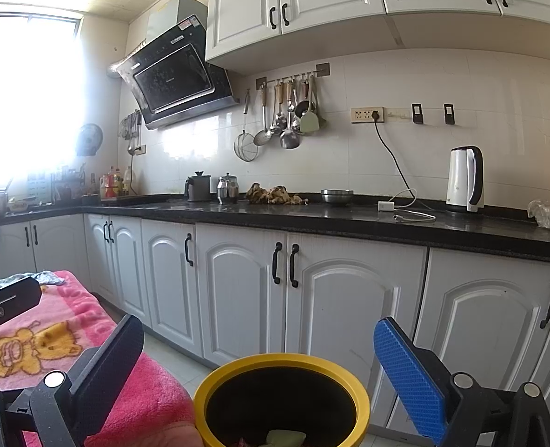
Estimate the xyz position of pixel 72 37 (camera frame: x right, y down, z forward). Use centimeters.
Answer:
(-189.9, -185.3, 177.7)

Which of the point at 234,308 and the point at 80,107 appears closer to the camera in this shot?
the point at 234,308

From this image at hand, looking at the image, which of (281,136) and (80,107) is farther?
(80,107)

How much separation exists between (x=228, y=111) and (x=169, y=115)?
1.538ft

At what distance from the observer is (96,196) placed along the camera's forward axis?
203.4cm

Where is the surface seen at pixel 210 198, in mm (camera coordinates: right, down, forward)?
(-379, -151, 1665)

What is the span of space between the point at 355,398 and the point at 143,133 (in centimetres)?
234.9

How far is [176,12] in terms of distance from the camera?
4.364 feet

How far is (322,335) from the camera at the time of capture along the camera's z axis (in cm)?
77.8

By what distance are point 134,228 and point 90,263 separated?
2.507ft

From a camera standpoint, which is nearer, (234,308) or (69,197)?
(234,308)

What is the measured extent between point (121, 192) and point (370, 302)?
2076mm

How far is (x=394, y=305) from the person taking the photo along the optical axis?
2.147 feet

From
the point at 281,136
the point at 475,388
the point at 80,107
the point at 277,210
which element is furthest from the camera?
the point at 80,107

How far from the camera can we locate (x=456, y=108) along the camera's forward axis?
3.095ft

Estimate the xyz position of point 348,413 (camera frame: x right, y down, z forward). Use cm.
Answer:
(12.5, 30.5, 37.7)

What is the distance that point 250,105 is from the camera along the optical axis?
149.7cm

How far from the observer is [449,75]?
3.059ft

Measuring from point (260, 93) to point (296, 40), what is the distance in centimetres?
44.5

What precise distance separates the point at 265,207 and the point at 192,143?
0.98 meters

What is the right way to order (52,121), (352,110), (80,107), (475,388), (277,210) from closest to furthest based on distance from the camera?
1. (475,388)
2. (277,210)
3. (352,110)
4. (52,121)
5. (80,107)

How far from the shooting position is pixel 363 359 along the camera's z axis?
0.71 metres

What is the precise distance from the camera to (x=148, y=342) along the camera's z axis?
1.33 m
